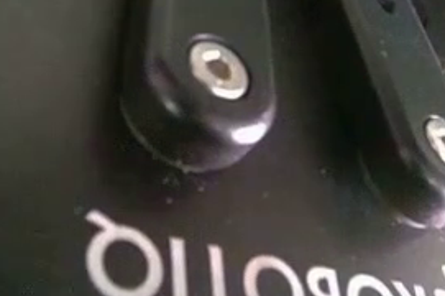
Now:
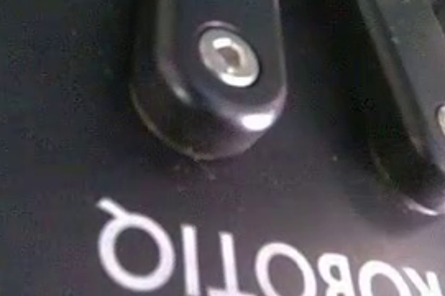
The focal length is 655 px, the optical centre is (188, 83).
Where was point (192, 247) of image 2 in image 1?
moved
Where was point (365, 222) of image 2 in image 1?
moved
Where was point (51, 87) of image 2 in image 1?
moved
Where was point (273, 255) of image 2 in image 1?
moved
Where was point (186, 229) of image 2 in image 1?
moved
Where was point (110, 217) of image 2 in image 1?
moved
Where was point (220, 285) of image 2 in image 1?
moved
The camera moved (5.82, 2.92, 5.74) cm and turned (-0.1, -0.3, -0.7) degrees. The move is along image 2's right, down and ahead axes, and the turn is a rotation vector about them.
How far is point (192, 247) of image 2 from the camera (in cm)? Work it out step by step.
Match in image 1: it moved, so can't triangulate
Depth ≈ 6.7 cm
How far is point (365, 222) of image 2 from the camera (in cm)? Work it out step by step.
Match in image 1: it moved, so can't triangulate
Depth ≈ 7.9 cm
